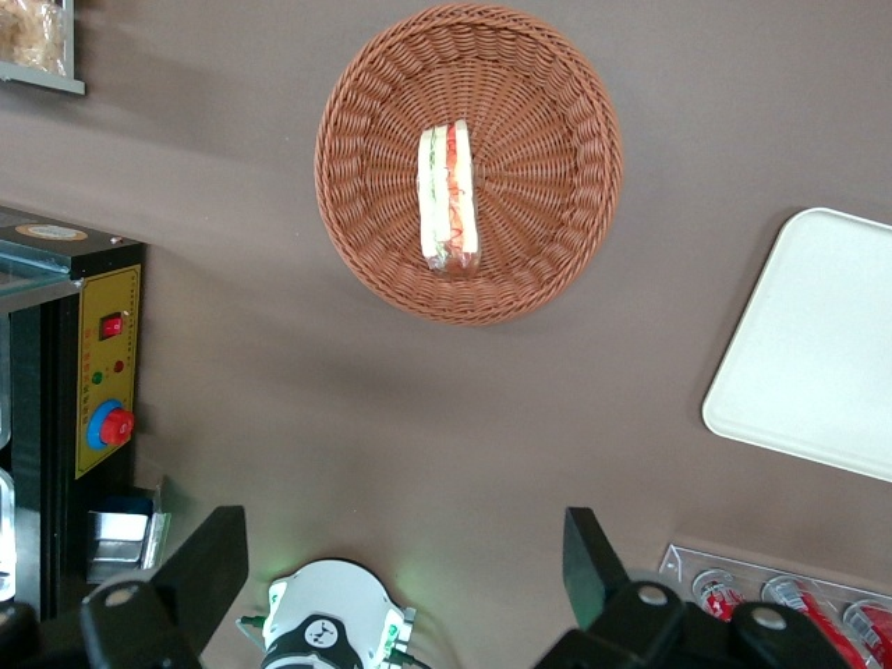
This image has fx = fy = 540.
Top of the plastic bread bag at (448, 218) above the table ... 127 millimetres
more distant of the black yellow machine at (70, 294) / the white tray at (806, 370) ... The white tray
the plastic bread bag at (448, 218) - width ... 49 millimetres
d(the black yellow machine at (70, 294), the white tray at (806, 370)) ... 765 millimetres
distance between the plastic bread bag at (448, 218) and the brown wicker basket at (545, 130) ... 155 millimetres
